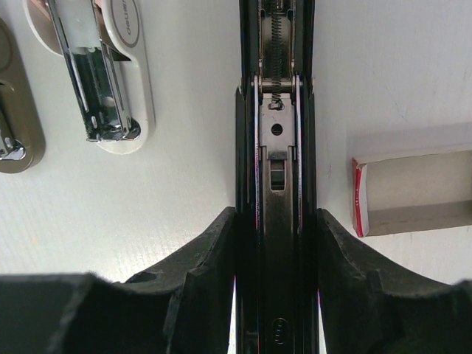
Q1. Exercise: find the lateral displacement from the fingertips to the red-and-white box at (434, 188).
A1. The left/right gap between the gripper fingers and the red-and-white box measures 75mm right.

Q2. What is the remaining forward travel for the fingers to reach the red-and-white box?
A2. In the gripper's forward direction, the gap from the tips to the red-and-white box measures 9mm.

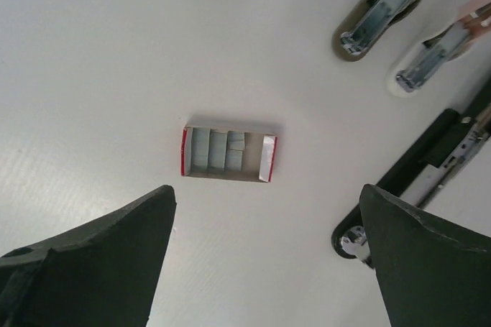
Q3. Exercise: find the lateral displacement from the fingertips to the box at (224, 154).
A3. The left/right gap between the gripper fingers and the box measures 32mm left.

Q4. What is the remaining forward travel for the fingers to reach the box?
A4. In the gripper's forward direction, the gap from the tips to the box measures 65mm.

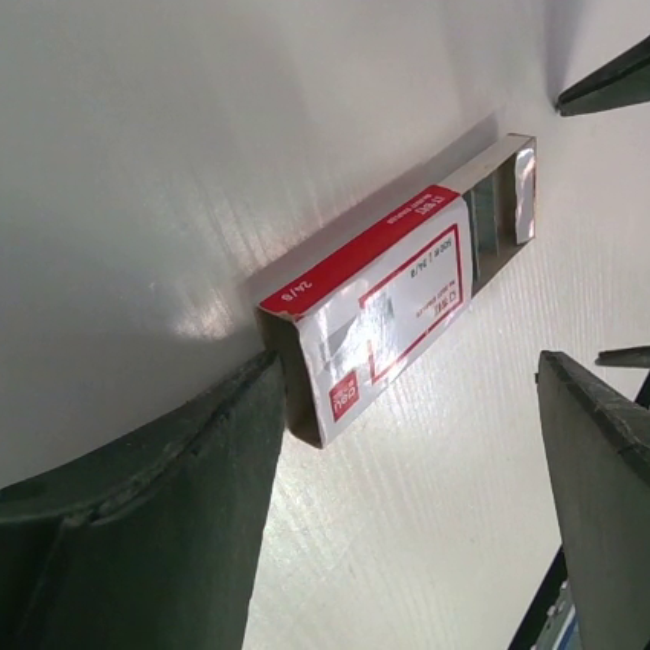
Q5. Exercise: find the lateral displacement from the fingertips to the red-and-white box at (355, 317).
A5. The left/right gap between the gripper fingers and the red-and-white box measures 12mm left.

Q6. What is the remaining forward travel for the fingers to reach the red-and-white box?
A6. In the gripper's forward direction, the gap from the tips to the red-and-white box measures 11mm.

